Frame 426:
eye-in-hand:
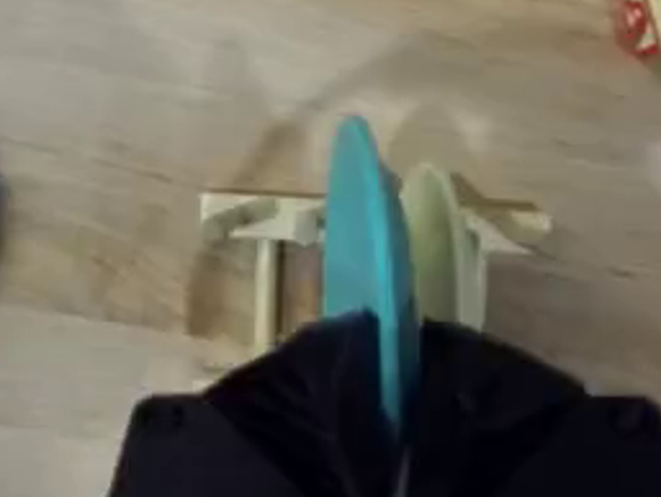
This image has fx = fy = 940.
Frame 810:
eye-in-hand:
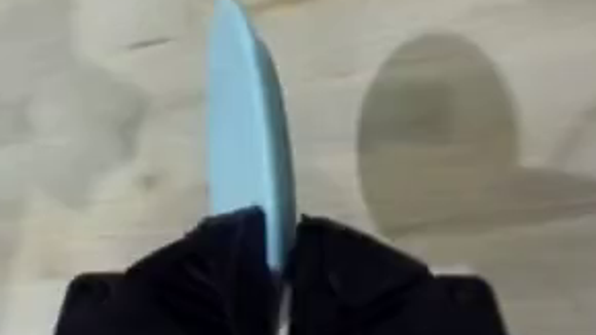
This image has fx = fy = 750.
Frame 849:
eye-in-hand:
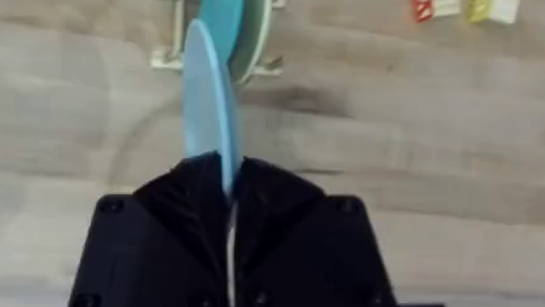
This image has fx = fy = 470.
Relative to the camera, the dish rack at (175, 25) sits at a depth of 0.44 m.
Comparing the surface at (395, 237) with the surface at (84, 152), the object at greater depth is the surface at (395, 237).
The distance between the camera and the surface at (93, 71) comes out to 0.43 m.
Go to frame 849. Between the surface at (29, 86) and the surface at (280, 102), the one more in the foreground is the surface at (29, 86).
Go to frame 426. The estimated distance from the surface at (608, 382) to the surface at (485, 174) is 0.09 m.
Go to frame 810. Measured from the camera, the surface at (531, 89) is 0.38 m away.
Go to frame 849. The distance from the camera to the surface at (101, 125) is 0.44 m.
